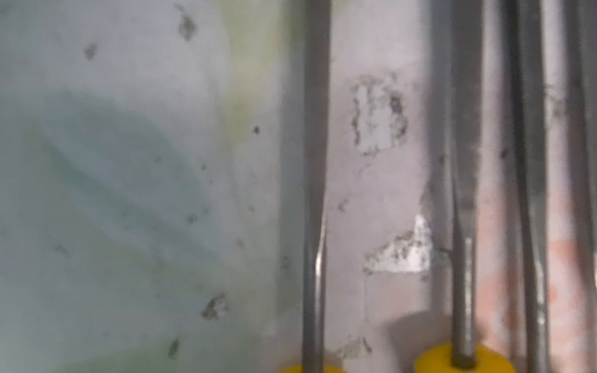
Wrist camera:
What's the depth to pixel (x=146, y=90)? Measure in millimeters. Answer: Pixel (x=146, y=90) sits about 70 millimeters away.
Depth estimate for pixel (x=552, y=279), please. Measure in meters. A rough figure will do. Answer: It's about 0.08 meters away.
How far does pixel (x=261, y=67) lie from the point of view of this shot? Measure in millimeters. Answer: Roughly 69 millimeters.
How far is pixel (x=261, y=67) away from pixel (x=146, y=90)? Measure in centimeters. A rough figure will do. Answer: 2 centimeters
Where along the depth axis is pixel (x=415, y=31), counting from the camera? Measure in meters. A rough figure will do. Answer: Around 0.07 meters.
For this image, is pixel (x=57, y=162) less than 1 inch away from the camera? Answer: no
